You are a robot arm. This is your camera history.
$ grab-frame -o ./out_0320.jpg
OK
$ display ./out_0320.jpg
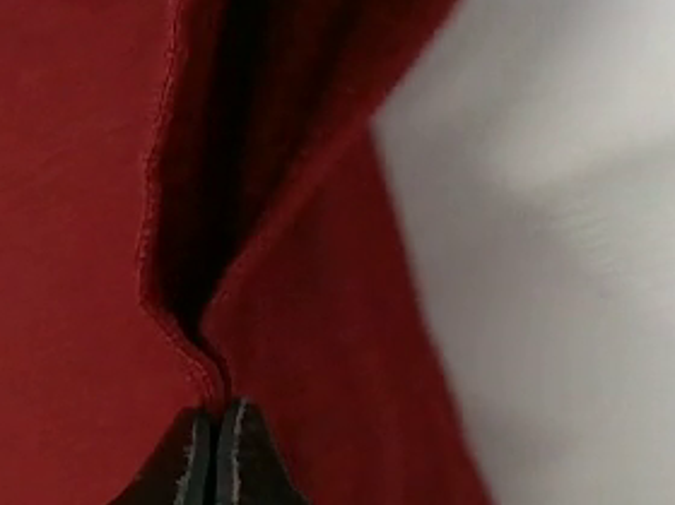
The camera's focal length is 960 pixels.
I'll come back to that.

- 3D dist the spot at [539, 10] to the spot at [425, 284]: 2.6 inches
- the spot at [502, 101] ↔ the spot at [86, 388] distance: 5.3 inches
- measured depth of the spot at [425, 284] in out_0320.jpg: 9.0 inches
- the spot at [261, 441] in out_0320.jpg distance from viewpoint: 4.9 inches
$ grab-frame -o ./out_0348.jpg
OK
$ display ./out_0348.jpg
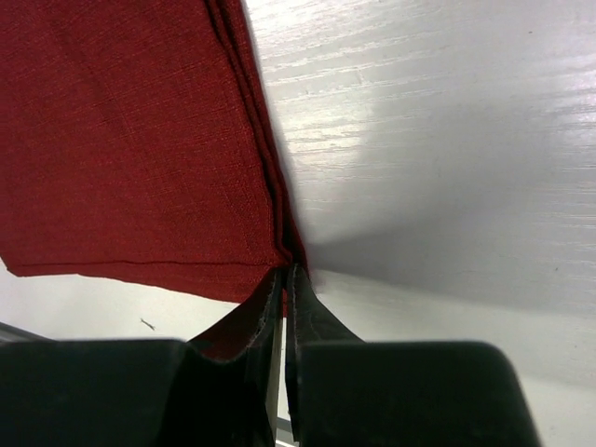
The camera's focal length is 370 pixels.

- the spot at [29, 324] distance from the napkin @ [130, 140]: 15.4 inches
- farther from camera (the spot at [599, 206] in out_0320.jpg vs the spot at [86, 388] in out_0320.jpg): The spot at [86, 388] in out_0320.jpg
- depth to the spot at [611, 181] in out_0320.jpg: 8.2 inches
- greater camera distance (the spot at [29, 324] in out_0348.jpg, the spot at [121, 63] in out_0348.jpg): The spot at [29, 324] in out_0348.jpg
